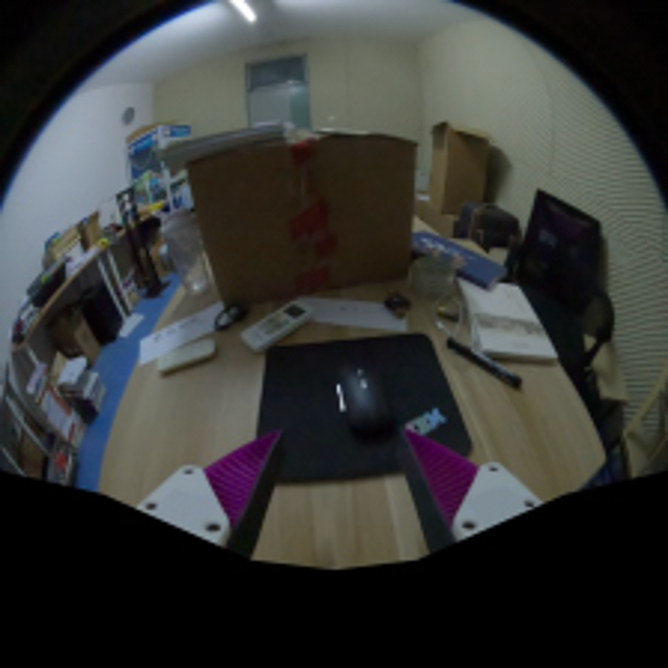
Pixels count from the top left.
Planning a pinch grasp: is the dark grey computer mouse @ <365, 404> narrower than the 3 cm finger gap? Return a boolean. false
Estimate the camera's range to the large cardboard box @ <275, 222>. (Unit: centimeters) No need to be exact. 42
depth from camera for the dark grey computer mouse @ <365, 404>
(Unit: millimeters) 284
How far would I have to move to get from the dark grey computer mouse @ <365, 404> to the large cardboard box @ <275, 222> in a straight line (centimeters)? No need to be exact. 33
